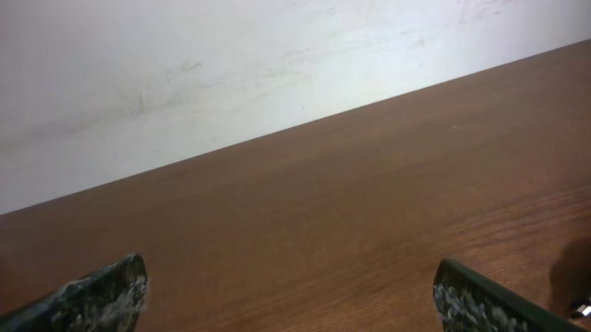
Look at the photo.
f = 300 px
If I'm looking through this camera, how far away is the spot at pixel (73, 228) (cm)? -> 49.3 centimeters.
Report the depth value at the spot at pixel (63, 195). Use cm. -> 61.1 centimeters.
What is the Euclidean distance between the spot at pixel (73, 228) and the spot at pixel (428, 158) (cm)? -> 57.6 centimeters.
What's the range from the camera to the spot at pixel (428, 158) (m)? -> 0.430 meters.
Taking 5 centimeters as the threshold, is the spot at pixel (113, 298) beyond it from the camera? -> Yes.
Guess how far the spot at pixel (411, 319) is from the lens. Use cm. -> 24.3 centimeters.
